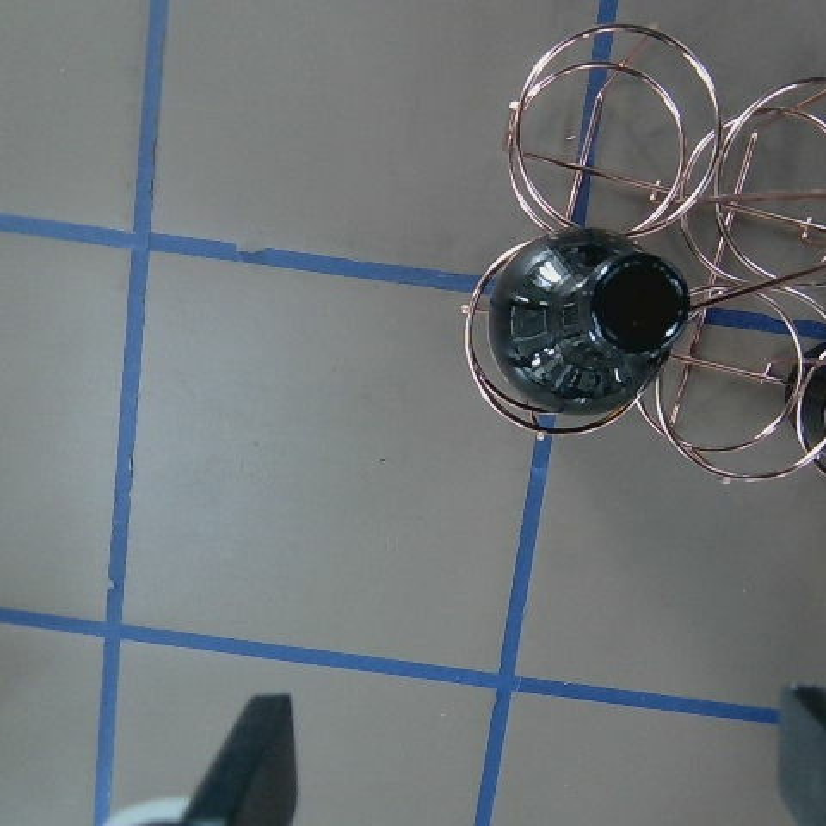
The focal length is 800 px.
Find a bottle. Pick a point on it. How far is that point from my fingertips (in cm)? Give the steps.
Where the fingertips would meet: pixel (531, 707), depth ≈ 16.0 cm
Bottle: pixel (589, 308), depth ≈ 20.5 cm
Forward = object depth - fingertip depth = 20.5 - 16.0 = 4.5 cm
Right of the fingertips ≈ 1.8 cm
Down from the fingertips ≈ -8.6 cm
Distance = √(forward² + right² + down²) = √(4.5² + 1.8² + (-8.6)²) = 9.9 cm
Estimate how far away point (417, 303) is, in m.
0.457
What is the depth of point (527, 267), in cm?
29.9
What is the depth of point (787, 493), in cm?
47.1
